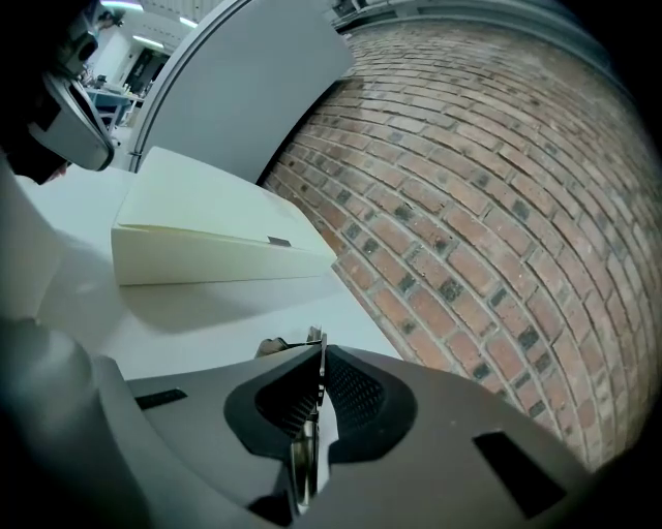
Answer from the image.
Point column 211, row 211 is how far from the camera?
The camera is 13.7 cm from point column 211, row 211.
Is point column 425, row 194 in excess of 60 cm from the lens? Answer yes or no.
no
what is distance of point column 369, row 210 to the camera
Point column 369, row 210 sits about 38.4 cm away.
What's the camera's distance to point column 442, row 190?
28.4 cm or so.
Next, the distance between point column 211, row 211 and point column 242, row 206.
I get 6.2 cm.
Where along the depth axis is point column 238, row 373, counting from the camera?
Roughly 6.1 cm.
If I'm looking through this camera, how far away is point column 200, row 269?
About 12.8 cm.
